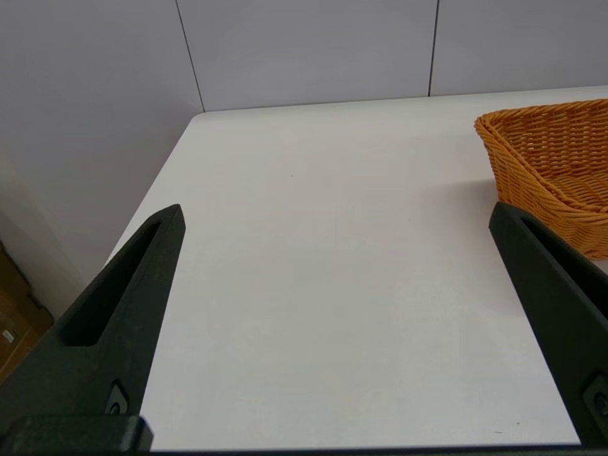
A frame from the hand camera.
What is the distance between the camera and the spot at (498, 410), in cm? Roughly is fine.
28
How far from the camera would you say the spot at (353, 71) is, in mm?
664
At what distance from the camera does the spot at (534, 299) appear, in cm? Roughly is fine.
10
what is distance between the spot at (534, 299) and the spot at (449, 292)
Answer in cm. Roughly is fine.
28
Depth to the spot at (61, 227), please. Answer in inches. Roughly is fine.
36
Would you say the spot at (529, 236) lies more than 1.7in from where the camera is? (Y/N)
Y
